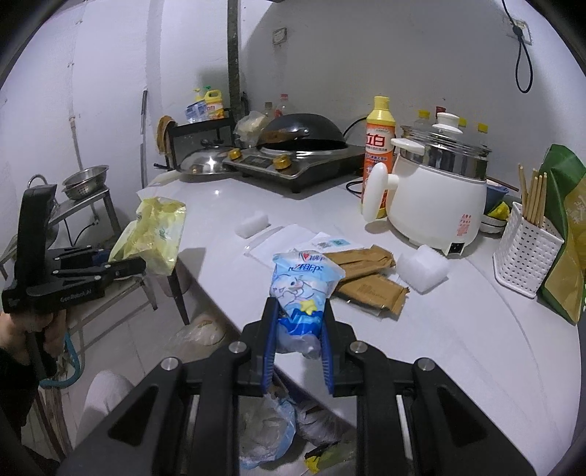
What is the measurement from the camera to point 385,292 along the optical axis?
23.3 cm

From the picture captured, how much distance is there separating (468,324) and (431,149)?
0.784 feet

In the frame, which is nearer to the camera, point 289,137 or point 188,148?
point 289,137

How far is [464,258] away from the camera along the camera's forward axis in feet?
1.011

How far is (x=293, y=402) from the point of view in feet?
1.516

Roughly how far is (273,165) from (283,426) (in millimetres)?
681

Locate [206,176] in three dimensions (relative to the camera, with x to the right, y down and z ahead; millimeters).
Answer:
(-318, -240, 724)

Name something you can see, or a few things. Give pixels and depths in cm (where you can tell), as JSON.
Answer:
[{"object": "pale counter", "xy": [458, 366], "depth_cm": 16.1}, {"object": "white electric pot", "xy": [436, 190], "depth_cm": 26.8}, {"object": "black wok", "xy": [304, 130], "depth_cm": 59.4}, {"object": "hotplate", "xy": [293, 163], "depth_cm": 49.6}, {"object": "steel colander", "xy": [86, 181]}]

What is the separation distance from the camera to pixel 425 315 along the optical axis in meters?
0.226

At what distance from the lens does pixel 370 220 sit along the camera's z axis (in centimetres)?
36.4

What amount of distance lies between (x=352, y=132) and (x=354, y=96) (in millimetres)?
142

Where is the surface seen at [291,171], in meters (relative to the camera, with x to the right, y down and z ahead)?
(-0.012, -0.161, 0.476)

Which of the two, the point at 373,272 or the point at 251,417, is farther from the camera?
the point at 251,417

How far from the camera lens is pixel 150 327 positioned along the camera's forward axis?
3.251ft

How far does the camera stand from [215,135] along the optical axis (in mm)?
1178

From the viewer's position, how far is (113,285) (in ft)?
4.013

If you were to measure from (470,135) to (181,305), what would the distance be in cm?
123.0

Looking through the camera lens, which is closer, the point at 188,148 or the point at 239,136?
the point at 239,136
